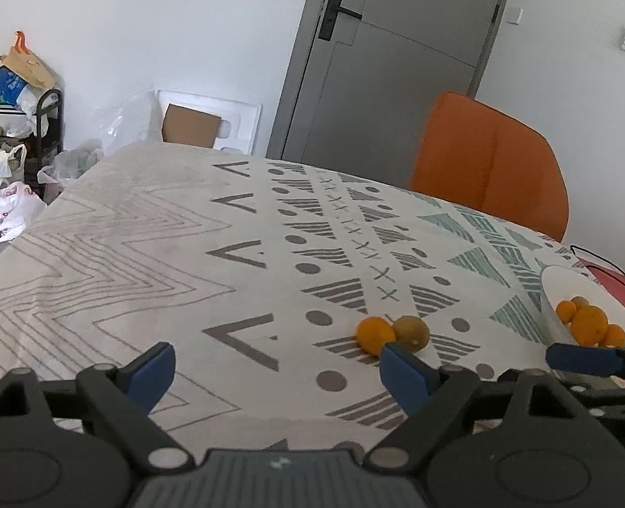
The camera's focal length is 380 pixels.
Depth to pixel column 328, row 464, please. Answer in millimetres.
58 millimeters
What depth would a depth sensor at the camera report for pixel column 142, row 330 (millimetres)?
190 millimeters
Please determine how far apart pixel column 417, row 96 and pixel column 287, row 242 are. Answer in millimetres.
1539 millimeters
Which has the lower depth value, pixel column 365, row 280 or pixel column 417, row 96?
Pixel column 365, row 280
Assess if pixel column 61, row 158 is at a larger distance from the camera than pixel column 427, row 213.
Yes
i need the depth for pixel column 287, row 242
Answer in millimetres.
307 millimeters
dist pixel column 328, row 464 to pixel column 61, row 158 (millimetres)?
1594 millimeters
Length of the straight line joining pixel column 365, row 280 and pixel column 427, row 213 (millimetres)?
214 millimeters
